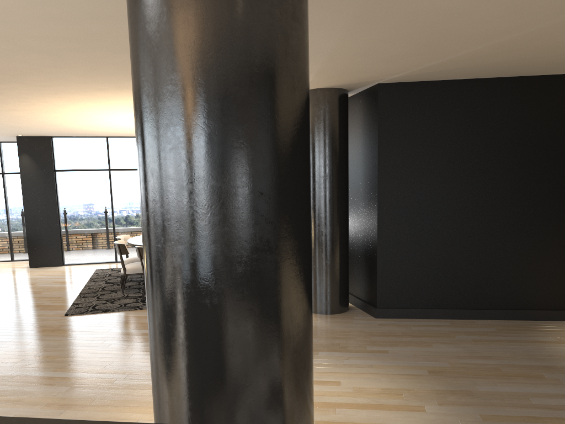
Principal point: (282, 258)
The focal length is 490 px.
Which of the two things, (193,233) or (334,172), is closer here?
(193,233)

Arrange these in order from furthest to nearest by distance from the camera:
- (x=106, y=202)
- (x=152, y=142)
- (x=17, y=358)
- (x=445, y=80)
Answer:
1. (x=106, y=202)
2. (x=445, y=80)
3. (x=17, y=358)
4. (x=152, y=142)

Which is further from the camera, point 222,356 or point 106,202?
point 106,202

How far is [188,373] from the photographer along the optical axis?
7.01ft

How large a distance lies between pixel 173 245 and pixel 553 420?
2.85 m

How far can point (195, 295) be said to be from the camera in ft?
6.84

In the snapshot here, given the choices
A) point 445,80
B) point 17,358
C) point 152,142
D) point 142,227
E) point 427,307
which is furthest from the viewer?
point 427,307

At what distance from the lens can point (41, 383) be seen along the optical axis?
4136mm

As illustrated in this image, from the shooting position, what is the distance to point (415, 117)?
5.51 m

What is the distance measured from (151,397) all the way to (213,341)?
1978 mm

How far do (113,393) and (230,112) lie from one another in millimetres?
2775

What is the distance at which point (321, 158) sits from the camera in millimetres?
5838

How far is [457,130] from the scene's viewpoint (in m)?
5.47

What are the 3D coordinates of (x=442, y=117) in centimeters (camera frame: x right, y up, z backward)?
(180, 158, -547)

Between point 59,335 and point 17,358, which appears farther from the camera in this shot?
point 59,335

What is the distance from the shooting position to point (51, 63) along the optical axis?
14.2 feet

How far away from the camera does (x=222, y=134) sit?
202 centimetres

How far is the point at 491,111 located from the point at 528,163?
72 cm

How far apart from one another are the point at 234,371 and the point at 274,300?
365mm

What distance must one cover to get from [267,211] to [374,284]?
3.97 m

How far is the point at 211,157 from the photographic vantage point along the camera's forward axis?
2.01 m

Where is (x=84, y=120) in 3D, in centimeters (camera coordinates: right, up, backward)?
(-322, 225, -790)

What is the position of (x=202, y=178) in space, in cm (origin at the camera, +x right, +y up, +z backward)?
(-33, 33, -202)
